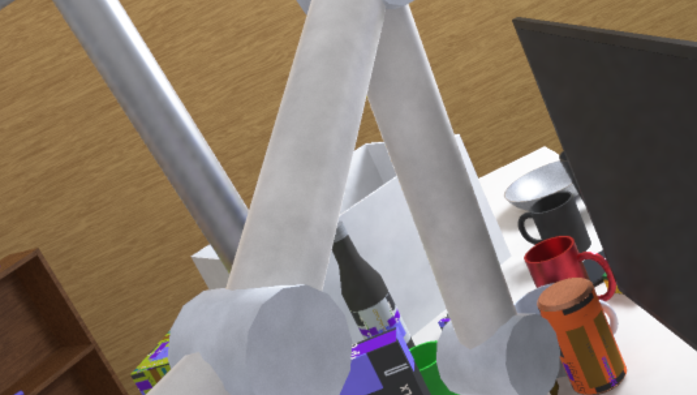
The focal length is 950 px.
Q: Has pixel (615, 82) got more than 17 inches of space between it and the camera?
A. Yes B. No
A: A
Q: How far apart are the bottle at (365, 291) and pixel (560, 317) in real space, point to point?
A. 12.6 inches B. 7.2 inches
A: A
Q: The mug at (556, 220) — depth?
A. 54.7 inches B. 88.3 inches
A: A
